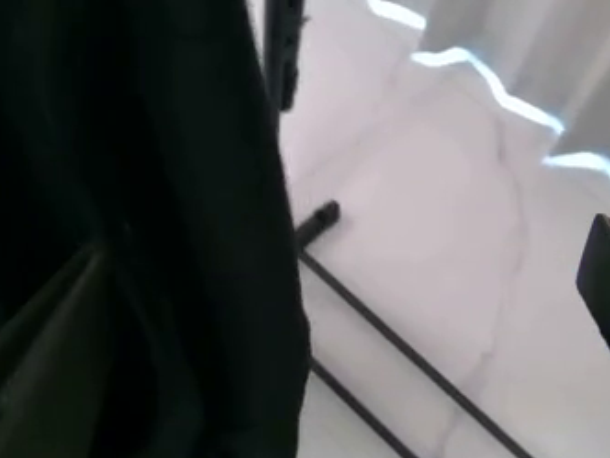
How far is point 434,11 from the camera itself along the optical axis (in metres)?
1.346

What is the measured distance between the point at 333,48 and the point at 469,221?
0.534m

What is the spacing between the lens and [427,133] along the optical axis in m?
1.335

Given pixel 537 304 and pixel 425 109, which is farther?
pixel 425 109

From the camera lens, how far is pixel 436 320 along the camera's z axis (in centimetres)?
111.7

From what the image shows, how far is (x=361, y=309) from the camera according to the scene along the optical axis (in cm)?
111.2

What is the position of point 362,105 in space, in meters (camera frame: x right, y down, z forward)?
(0.131, -0.278, 1.360)

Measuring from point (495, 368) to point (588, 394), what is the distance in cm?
17.7

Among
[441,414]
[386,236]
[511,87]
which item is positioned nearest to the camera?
[441,414]

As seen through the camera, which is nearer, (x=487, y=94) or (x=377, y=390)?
(x=377, y=390)

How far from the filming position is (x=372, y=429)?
1.011 metres

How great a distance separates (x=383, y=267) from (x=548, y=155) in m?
0.486

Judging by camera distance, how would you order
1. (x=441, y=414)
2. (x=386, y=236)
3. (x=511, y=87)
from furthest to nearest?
(x=511, y=87) > (x=386, y=236) > (x=441, y=414)

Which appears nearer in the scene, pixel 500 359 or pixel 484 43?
pixel 500 359

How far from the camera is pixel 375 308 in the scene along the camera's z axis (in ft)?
3.673

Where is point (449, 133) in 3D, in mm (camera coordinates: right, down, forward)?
(323, -214, 1339)

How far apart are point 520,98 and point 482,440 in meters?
0.789

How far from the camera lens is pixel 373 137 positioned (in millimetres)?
1319

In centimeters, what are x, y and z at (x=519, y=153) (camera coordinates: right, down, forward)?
(47.7, -16.8, 132.6)

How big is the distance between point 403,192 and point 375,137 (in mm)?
149

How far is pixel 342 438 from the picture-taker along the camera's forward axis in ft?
3.282

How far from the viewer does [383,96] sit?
1.378 metres

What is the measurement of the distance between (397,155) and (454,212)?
0.177 m
